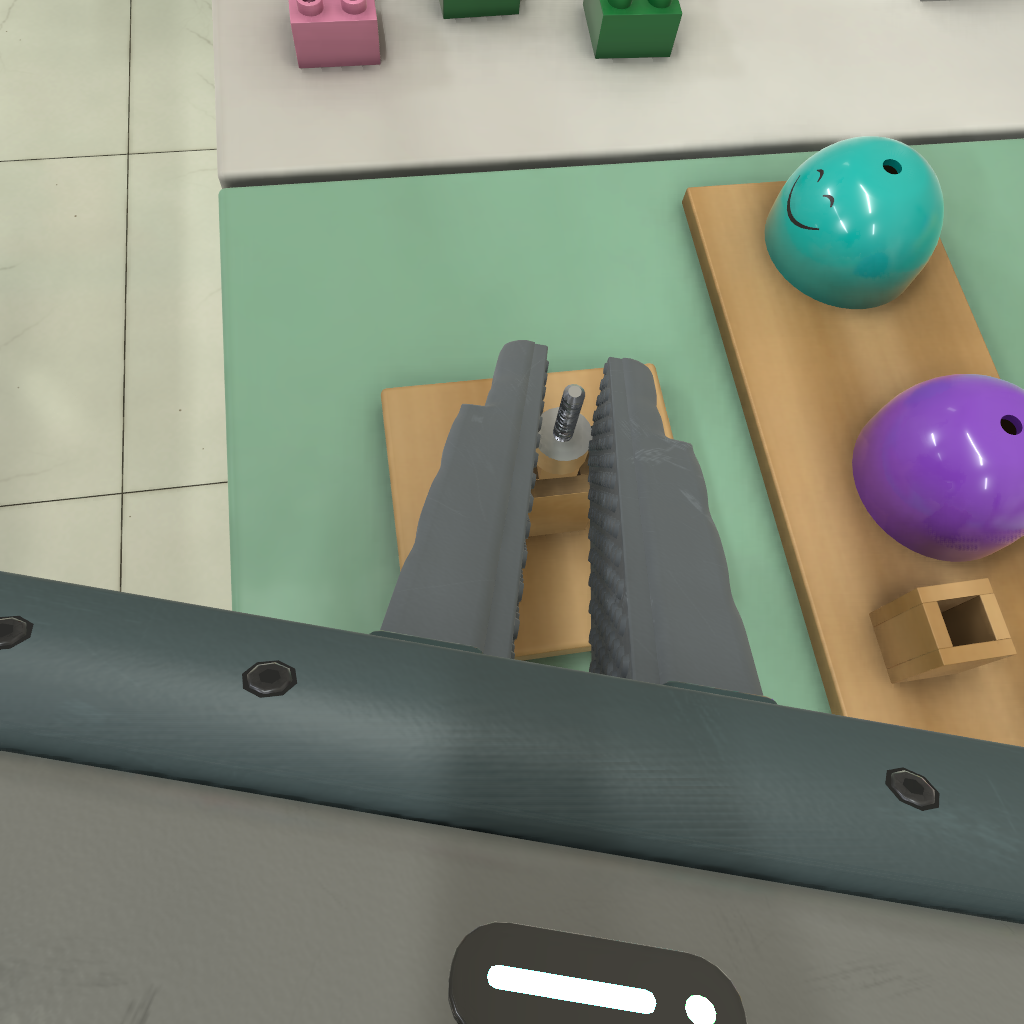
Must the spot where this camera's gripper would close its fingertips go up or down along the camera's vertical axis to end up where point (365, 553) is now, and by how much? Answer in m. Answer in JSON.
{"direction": "down", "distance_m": 0.042}

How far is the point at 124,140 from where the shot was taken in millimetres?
1332

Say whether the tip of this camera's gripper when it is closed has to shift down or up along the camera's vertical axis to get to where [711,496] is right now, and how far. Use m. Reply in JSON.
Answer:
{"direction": "down", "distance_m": 0.024}

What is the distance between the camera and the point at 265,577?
0.24m

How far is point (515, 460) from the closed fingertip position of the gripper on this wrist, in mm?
67

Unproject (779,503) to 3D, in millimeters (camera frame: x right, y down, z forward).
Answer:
(84, -3, 256)

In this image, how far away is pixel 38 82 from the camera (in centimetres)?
136.3

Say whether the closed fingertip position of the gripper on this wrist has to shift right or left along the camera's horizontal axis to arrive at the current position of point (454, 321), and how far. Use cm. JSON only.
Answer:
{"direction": "left", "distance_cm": 3.4}

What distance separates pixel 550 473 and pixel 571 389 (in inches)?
1.31

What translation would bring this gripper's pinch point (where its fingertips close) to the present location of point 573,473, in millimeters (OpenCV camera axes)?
(2, 19, 9)

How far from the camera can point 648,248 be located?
298 millimetres

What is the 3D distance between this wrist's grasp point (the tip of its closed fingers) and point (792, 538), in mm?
93

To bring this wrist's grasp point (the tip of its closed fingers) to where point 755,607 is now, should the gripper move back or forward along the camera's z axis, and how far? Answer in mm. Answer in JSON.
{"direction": "forward", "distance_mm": 44}

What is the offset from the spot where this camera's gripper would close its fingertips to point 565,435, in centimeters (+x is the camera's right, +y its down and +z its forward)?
(-0.1, 1.1, -0.6)

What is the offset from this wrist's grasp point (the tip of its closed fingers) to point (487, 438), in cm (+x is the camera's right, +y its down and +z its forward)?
(-1.9, 1.6, -5.9)

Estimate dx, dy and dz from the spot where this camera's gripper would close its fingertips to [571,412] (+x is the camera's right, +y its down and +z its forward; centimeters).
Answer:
(-0.1, 0.6, -1.7)

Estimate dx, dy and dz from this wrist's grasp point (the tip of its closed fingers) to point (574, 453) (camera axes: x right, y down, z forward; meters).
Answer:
(0.001, 0.015, -0.004)

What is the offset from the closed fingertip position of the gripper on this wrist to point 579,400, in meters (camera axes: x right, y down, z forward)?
(0.001, 0.004, -0.021)
